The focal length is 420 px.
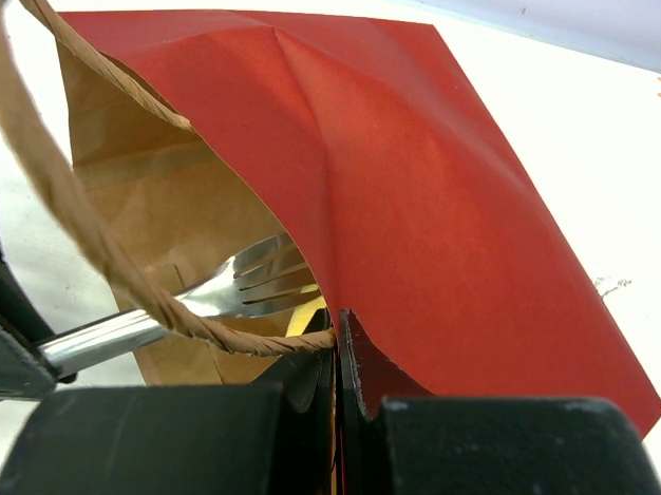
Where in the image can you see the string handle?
[78, 225]

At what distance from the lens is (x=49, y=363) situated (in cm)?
21.9

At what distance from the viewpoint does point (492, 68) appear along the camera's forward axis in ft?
1.424

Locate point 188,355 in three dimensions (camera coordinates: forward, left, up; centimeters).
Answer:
(30.2, 10.3, -7.8)

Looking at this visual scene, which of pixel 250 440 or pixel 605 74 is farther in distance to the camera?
pixel 605 74

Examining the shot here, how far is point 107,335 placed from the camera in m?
0.231

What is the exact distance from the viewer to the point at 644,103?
0.426 metres

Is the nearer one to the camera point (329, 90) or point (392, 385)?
point (392, 385)

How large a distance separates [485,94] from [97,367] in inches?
17.47

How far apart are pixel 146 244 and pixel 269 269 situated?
0.132 m

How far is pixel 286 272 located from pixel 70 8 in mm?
429

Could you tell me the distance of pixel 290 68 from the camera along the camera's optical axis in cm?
21.3

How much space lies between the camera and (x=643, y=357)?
1.162 feet

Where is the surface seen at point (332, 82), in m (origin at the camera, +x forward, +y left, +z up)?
(0.222, -0.001, 0.088)

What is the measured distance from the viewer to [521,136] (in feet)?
1.352

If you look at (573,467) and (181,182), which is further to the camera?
(181,182)

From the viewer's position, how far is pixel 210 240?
0.306 meters

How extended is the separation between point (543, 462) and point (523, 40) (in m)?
0.517
